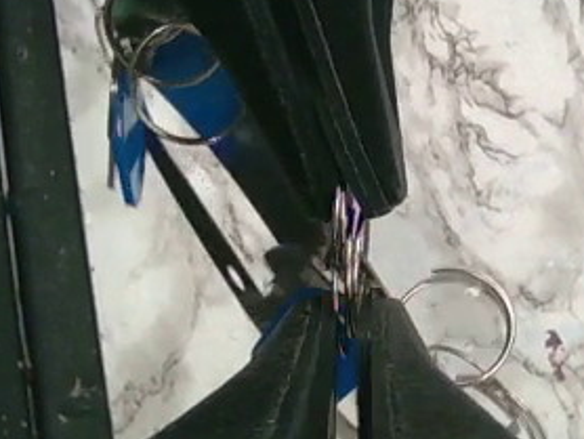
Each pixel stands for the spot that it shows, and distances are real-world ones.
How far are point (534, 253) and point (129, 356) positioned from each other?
0.201m

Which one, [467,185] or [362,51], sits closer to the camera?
[362,51]

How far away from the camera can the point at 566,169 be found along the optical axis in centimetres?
42.5

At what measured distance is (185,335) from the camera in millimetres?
375

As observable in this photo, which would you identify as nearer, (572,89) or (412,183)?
(412,183)

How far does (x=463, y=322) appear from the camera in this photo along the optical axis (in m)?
0.391

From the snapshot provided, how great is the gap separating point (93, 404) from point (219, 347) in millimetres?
58

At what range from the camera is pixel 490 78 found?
437 millimetres

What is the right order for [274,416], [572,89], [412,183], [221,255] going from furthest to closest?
1. [572,89]
2. [412,183]
3. [221,255]
4. [274,416]

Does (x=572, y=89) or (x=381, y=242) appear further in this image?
(x=572, y=89)

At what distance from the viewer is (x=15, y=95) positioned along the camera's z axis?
15.97 inches

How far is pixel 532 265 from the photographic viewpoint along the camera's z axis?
0.405m

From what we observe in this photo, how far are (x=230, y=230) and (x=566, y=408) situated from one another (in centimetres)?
18.1

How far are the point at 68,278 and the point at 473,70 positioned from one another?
23.1 cm

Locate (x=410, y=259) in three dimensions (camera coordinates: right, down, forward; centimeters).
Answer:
(5.8, 1.9, 39.9)

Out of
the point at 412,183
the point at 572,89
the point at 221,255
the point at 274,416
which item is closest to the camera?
the point at 274,416

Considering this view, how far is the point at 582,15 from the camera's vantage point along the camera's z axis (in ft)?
1.505

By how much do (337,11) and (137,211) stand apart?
292 mm

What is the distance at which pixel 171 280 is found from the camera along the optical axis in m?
0.383

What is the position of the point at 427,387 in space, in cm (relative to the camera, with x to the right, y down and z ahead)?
(1.6, 2.0, 9.6)

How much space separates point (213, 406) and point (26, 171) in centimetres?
32.2

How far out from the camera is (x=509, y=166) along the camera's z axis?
1.382 ft

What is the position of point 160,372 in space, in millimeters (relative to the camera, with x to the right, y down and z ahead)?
(-56, 67, 368)
